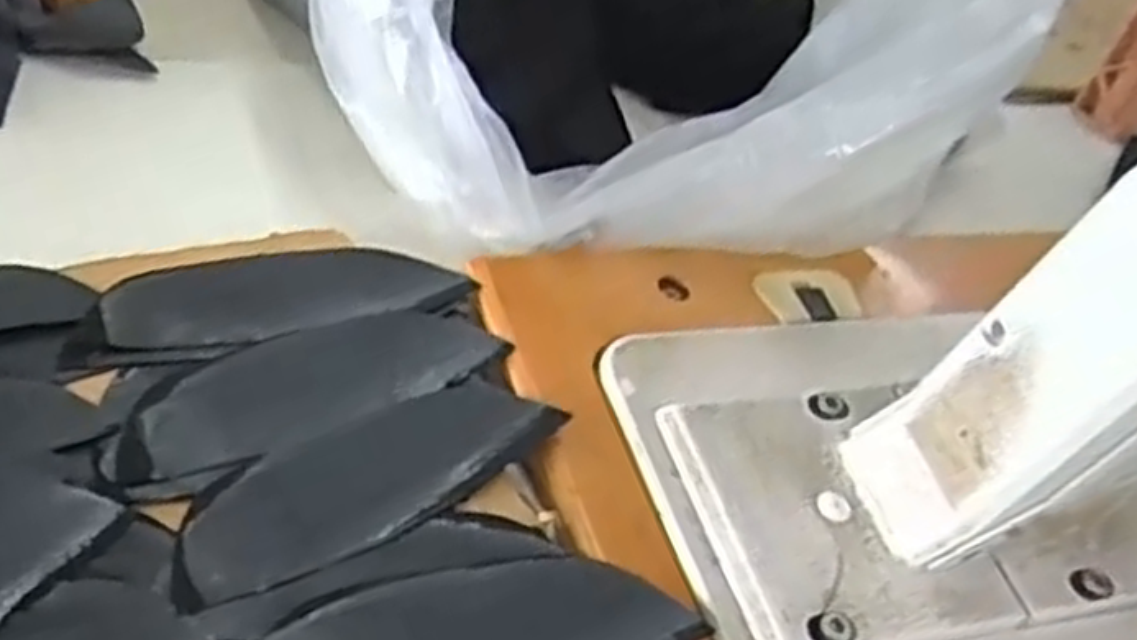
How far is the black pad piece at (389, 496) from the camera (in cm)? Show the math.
Edge pixels: (180, 574), (560, 411)
Physical size ≈ 13.6 cm
Apparent size = √((560 - 180)² + (574 - 411)²) = 413 px
Focal length ≈ 1160 px
Depth = focal length · physical size / apparent size = 1160 · 13.6 / 413 = 38.2 cm
